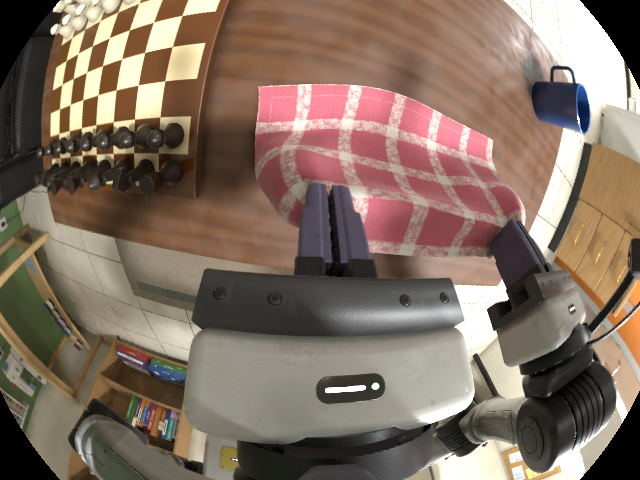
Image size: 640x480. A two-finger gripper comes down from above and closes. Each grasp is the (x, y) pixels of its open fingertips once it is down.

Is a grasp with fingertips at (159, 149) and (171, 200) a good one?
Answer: Yes

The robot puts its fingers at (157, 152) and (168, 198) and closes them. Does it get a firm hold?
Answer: Yes

